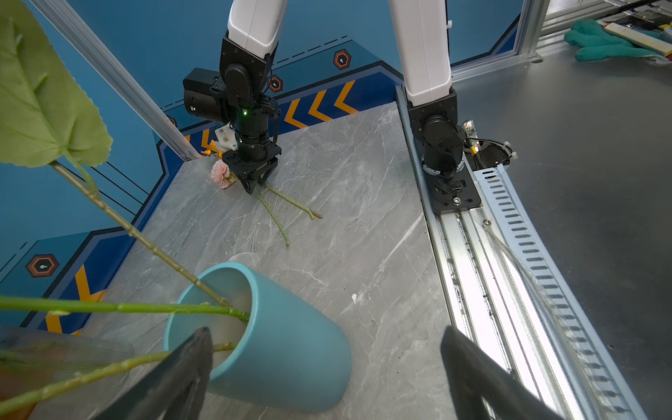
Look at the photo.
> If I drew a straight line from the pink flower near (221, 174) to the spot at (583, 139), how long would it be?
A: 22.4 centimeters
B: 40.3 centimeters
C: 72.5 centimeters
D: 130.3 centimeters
C
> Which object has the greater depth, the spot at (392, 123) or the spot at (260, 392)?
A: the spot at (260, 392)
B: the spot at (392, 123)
B
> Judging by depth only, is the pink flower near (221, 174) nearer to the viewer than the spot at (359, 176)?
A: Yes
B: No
B
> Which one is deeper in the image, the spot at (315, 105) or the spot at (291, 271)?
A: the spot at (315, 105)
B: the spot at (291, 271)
A
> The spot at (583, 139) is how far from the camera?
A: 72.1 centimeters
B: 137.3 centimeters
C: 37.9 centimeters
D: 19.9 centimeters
C
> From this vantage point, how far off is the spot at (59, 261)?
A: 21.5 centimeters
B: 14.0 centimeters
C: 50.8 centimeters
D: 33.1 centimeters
C
